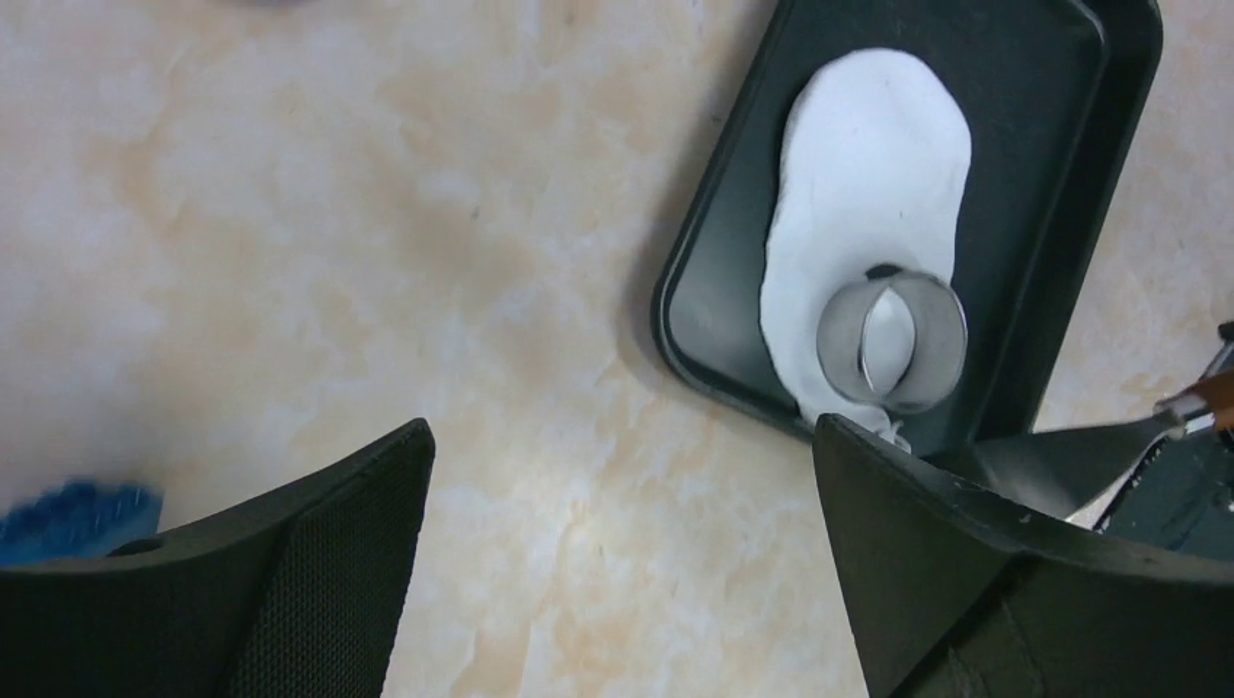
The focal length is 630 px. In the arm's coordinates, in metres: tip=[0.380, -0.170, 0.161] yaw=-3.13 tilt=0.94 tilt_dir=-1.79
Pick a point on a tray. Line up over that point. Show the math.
Tray: at (699, 291)
Spot straight below the gripper: (533, 402)
Error right in the picture ≈ 0.081 m
Error up in the picture ≈ 0.053 m
Picture right, in the arm's axes = (cos(yaw), sin(yaw)) = (cos(-3.13), sin(-3.13)) = (-1.000, -0.012)
Picture up, in the arm's axes = (-sin(yaw), cos(yaw)) = (0.012, -1.000)
Move = error right × picture right + error up × picture up = 0.081 × (-1.000, -0.012) + 0.053 × (0.012, -1.000) = (-0.080, -0.054) m
Target = tip + move = (0.380, -0.170) + (-0.080, -0.054) = (0.300, -0.224) m
Distance to move = √((-0.080)² + (-0.054)²) = 0.097 m
Lined up before moving (within 0.02 m)? 0.097 ≥ 0.02, so no
